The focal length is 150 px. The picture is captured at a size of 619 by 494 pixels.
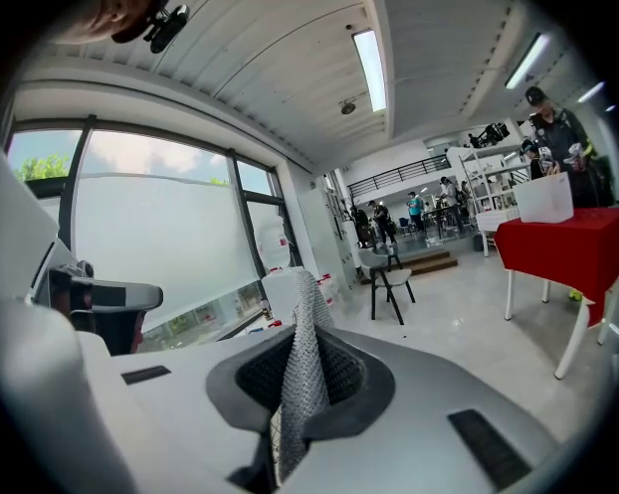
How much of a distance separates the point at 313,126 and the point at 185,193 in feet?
7.112

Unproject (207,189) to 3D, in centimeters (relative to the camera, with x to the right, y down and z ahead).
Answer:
(-111.0, -64.0, 140.7)

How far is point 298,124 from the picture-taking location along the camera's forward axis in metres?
1.997

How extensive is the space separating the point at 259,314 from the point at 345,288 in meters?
1.320

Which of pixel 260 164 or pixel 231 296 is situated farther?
pixel 260 164

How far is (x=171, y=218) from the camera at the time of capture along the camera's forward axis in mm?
1041

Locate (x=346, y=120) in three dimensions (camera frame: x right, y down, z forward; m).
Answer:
(0.640, -2.168, 2.121)

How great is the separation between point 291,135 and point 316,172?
1285 millimetres

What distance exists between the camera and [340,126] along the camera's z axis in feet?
7.395

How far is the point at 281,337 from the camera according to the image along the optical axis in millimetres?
82

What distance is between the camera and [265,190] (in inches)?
92.89

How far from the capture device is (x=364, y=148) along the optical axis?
9.186 ft

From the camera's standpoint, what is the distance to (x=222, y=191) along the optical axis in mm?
1574

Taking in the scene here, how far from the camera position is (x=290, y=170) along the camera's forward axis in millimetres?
2485

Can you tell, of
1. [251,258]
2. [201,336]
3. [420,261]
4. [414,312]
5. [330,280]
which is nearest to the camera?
[201,336]

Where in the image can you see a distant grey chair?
(387, 277)

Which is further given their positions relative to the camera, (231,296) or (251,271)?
(251,271)

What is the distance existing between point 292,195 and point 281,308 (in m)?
1.870
